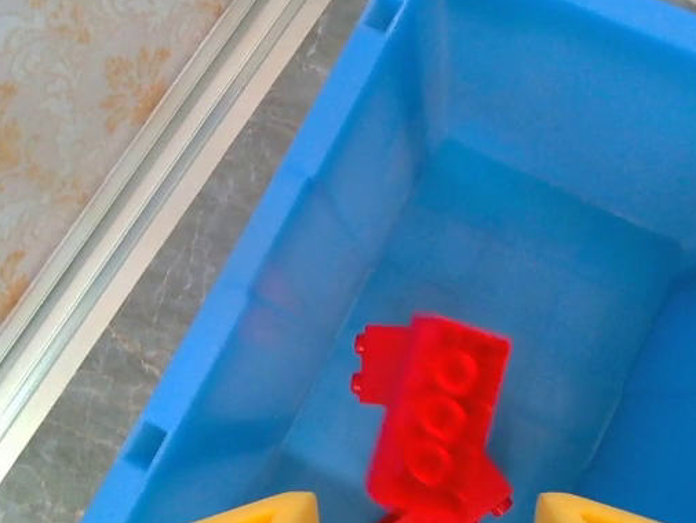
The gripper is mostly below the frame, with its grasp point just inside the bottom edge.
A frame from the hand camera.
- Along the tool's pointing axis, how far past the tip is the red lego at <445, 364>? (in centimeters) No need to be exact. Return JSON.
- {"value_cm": 10}
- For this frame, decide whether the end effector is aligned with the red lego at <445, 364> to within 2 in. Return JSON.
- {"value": true}
